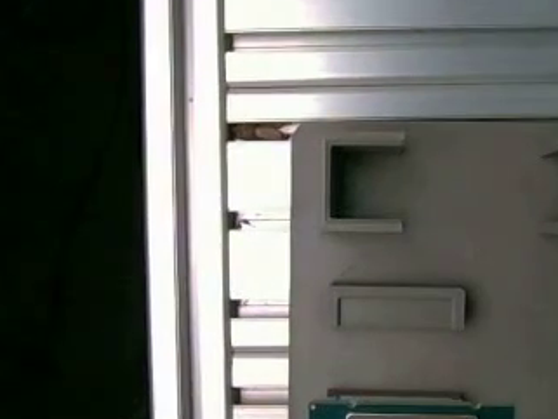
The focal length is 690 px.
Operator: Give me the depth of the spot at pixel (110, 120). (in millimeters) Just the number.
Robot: 1162
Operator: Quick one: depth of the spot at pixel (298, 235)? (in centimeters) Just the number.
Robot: 30.5
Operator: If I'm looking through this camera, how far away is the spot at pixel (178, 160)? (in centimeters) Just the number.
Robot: 31.8
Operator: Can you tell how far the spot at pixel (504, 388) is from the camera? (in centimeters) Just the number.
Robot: 29.1
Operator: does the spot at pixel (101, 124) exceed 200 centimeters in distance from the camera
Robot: no
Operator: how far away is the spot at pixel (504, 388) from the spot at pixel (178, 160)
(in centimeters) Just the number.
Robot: 17.7
